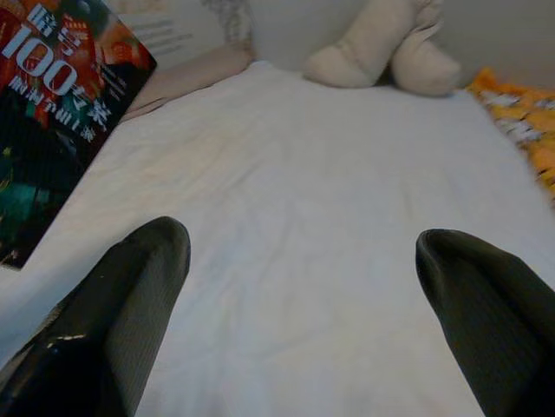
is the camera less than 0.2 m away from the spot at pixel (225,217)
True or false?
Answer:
False.
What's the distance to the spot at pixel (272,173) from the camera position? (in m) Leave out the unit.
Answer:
0.566
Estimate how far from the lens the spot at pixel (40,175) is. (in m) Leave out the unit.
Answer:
0.256
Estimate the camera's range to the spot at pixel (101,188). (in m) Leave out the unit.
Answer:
0.497
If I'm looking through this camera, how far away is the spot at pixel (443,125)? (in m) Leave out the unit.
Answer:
0.831
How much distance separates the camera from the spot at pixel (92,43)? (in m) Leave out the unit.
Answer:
0.263
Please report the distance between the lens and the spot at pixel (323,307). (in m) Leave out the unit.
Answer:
0.344
